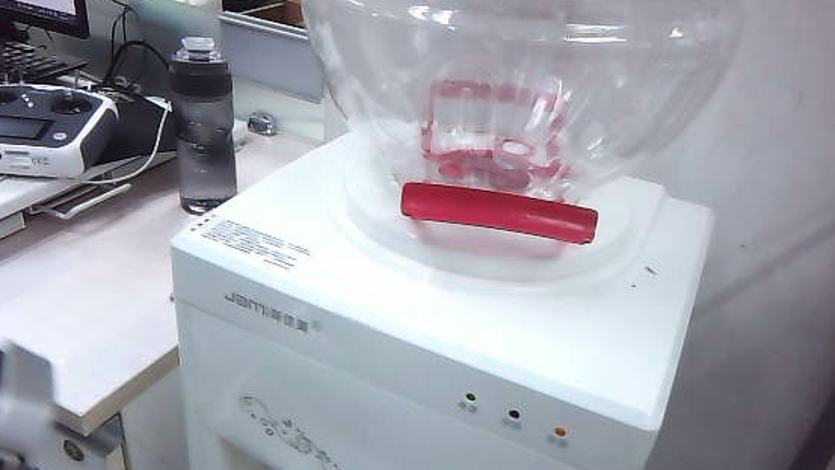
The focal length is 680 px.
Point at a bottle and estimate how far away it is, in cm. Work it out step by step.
Pixel: (203, 103)
Edge pixels: (175, 127), (233, 121)
Apparent span = √((233 - 175)² + (127 - 121)²) = 58 px
Physical span ≈ 6.9 cm
Distance = focal length · physical span / apparent span = 680 · 6.9 / 58 = 80.9 cm
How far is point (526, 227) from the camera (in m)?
0.374
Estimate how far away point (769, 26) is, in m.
0.486
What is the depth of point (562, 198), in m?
0.394
